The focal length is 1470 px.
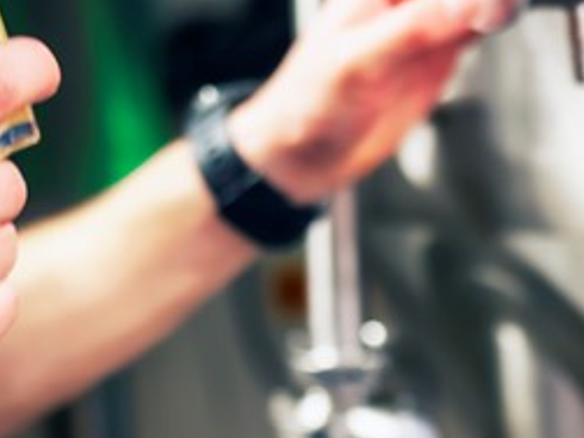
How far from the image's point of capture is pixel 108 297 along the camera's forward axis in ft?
2.77

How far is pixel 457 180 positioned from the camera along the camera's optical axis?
90 centimetres

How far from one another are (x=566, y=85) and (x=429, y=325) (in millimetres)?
220

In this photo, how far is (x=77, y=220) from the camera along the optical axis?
0.88m

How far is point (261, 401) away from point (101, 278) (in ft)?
0.78

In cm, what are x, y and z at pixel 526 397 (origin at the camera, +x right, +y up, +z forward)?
(14, -10, 86)

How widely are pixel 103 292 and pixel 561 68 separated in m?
0.29

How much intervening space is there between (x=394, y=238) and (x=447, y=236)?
0.05 m

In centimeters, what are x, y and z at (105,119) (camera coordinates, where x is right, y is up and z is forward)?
(-13, 7, 103)

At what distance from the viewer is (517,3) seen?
0.69 meters

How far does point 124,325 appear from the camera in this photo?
847mm

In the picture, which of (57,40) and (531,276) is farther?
(57,40)

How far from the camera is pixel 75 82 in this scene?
1.02 meters

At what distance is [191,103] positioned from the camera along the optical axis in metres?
1.02

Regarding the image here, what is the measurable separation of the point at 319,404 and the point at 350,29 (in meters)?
0.26

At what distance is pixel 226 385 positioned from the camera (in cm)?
105

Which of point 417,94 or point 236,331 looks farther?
point 236,331

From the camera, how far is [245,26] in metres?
1.01

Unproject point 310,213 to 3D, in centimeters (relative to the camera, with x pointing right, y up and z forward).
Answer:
(1, 0, 83)

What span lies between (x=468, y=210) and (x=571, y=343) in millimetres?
108
